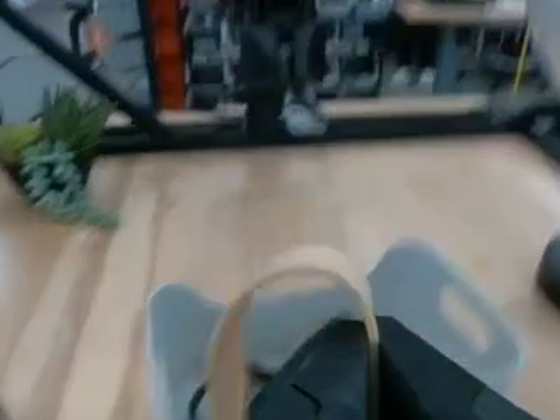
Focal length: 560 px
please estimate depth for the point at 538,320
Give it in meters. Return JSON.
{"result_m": 0.437}

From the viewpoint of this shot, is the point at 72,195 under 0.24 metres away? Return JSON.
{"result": false}

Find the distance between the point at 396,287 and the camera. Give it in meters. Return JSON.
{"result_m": 0.396}

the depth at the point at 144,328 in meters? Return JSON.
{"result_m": 0.438}

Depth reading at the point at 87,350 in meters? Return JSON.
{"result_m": 0.417}

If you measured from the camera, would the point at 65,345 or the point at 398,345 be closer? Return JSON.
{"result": "point at 398,345"}

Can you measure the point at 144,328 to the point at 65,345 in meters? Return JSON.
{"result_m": 0.059}

